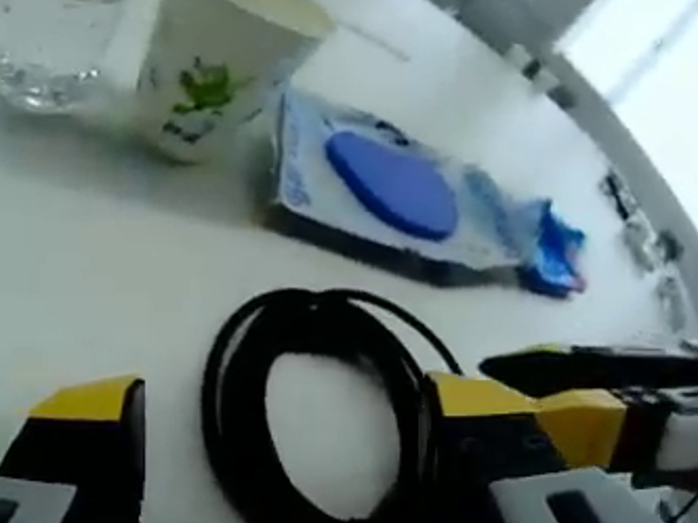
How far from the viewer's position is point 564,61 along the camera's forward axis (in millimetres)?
2412

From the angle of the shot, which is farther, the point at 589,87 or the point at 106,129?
the point at 589,87

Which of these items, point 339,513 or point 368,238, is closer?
point 339,513

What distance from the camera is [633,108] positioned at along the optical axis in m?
2.08

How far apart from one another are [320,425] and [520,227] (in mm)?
231

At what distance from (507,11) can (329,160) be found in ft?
8.02

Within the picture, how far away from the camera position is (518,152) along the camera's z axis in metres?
0.58

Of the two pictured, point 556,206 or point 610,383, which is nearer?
point 610,383

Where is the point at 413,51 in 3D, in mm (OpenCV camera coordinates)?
(95, -277, 551)

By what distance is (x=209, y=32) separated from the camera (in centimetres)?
13.2

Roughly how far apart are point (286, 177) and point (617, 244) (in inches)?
29.34

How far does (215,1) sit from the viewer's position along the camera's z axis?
0.401ft

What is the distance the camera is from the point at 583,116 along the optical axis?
7.609ft

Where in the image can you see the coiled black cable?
[318, 410]

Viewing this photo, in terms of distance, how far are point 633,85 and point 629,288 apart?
2.17 meters

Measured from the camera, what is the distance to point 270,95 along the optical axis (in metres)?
0.17

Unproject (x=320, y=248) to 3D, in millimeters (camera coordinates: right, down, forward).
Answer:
(-13, -6, 211)

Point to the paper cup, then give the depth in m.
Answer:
(219, 74), 0.146 m

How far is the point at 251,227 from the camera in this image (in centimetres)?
19.0
